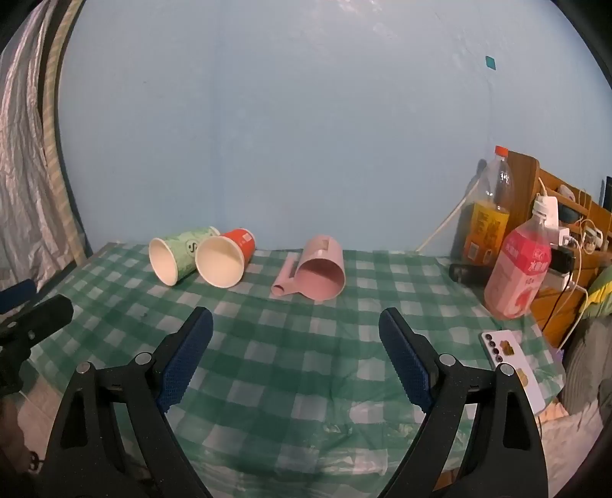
What's the camera depth reading for the orange-drink bottle at (489, 214)?
13.4in.

How far off is the pink plastic mug at (319, 271) from whoever took this picture?
15.1in.

nearer the camera? the green paper cup at (179, 255) or the red paper cup at (225, 258)
The green paper cup.

How long would a straight line from point (184, 337) to the orange-drink bottle at (489, 214) be?
19.6in.

Between the pink plastic mug at (319, 271) and the green paper cup at (179, 255), how far is it?
9.1in.

